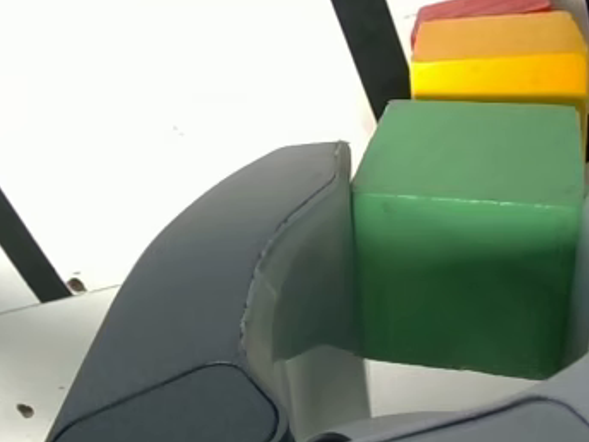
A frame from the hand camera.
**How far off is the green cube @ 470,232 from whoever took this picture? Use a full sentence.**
In camera coordinates, the green cube @ 470,232 has a depth of 4.1 in.

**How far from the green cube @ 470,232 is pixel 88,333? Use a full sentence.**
The green cube @ 470,232 lies at a distance from pixel 88,333 of about 10.7 in.

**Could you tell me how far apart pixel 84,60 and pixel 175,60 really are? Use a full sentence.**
The vector from pixel 84,60 to pixel 175,60 has a length of 1.5 in.

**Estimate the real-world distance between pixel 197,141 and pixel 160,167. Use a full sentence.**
distance from pixel 197,141 to pixel 160,167 is roughly 0.9 in

